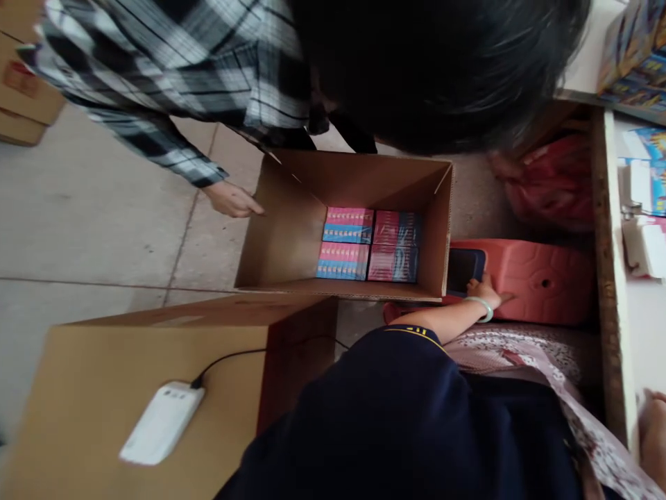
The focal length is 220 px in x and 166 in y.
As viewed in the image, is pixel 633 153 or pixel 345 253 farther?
pixel 345 253

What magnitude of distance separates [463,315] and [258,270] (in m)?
0.463

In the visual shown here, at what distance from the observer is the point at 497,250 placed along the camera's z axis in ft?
1.523

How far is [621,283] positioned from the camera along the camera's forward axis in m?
0.218

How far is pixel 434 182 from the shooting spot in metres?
0.569

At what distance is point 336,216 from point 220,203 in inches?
19.86

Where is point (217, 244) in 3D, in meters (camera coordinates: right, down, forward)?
(-0.550, -0.038, 1.334)

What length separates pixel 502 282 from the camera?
0.444 m

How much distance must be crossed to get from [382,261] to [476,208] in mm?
614

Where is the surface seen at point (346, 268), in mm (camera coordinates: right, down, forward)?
(61, 102, 934)

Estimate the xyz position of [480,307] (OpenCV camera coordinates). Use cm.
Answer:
(28.6, 15.4, 37.7)

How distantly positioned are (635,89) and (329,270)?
3.155 ft

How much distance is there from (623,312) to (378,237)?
2.407 ft

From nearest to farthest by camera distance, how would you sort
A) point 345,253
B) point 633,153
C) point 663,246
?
1. point 663,246
2. point 633,153
3. point 345,253

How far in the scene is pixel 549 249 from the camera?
1.416ft

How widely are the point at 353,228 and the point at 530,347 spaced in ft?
2.480

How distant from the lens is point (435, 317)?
312mm

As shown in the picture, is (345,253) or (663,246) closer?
(663,246)

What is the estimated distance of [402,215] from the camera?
915 millimetres

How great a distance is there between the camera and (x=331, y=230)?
0.959 meters

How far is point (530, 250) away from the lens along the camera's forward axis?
42.8 centimetres

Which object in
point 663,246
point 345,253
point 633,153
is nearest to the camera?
point 663,246
